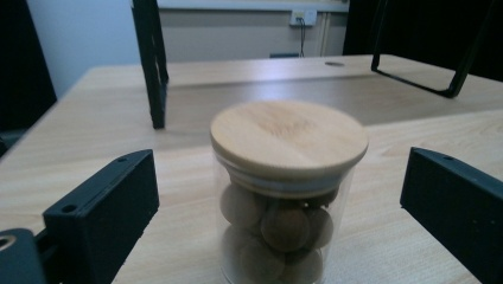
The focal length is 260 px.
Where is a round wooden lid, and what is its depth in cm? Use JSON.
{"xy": [281, 139], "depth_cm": 10.6}
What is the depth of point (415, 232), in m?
0.171
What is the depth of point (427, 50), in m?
1.435
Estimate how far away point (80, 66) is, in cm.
149.0
